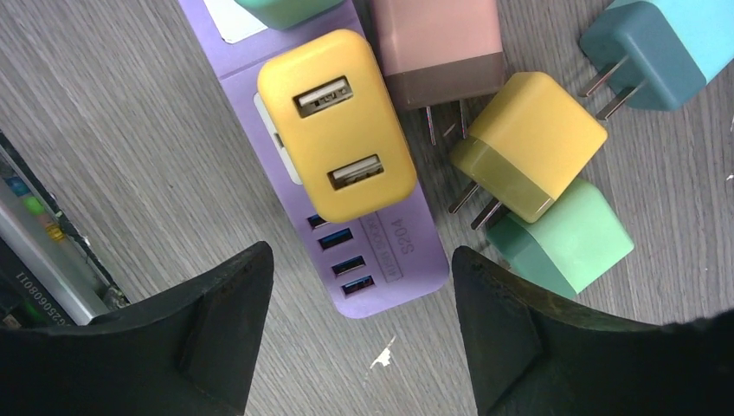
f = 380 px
Question: Using the camera's axis convention (x forward, y left, z up), give the vector in mm that goes from the gripper's fingertips to the purple power strip.
Answer: (-4, -17, -6)

